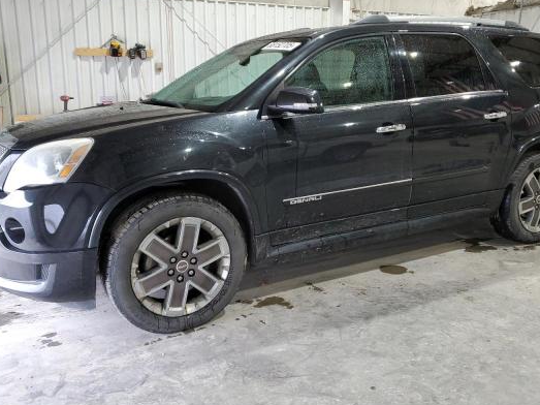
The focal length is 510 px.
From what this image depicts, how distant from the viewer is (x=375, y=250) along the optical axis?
3863 mm

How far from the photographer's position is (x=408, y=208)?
10.5 feet

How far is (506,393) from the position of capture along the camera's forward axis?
2.12 m

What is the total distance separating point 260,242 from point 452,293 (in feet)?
4.09

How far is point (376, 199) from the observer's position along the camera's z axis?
121 inches

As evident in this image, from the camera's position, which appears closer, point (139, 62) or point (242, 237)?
point (242, 237)

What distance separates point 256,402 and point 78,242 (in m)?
1.07

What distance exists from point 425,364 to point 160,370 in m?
1.21

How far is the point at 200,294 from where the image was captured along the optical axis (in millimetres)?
2735

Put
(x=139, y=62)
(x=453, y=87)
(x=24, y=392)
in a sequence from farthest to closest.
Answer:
(x=139, y=62) > (x=453, y=87) > (x=24, y=392)

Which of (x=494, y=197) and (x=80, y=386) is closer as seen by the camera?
(x=80, y=386)

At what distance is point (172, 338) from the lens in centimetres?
264

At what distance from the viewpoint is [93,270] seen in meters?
2.43

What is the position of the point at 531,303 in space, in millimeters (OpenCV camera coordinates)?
(1518, 585, 2952)

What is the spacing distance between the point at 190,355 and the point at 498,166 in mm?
2413

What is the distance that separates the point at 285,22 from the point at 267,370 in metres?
6.95

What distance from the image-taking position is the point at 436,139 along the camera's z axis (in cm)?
317

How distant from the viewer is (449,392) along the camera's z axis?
214 cm

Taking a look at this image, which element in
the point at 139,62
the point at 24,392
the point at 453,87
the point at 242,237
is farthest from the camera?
the point at 139,62

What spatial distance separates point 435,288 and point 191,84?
6.74ft

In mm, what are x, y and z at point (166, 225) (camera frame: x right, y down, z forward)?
(-509, 114, 2547)

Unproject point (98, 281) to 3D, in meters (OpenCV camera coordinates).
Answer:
(-1.12, 0.52, 3.40)

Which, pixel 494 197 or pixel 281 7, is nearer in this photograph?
pixel 494 197
